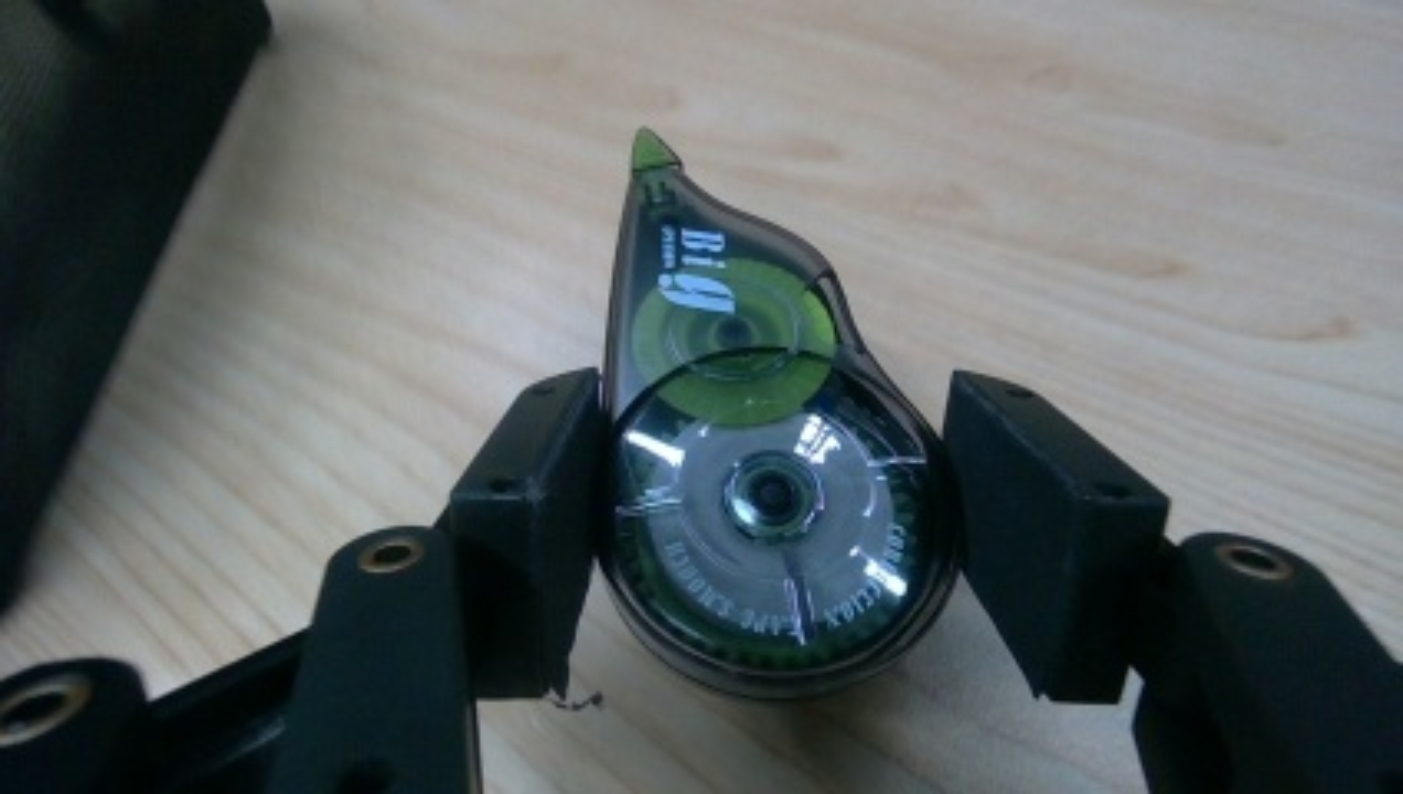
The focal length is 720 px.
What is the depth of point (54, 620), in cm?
13.0
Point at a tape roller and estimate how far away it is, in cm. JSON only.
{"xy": [782, 537], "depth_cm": 7.9}
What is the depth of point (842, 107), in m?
0.201
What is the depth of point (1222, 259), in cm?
16.2
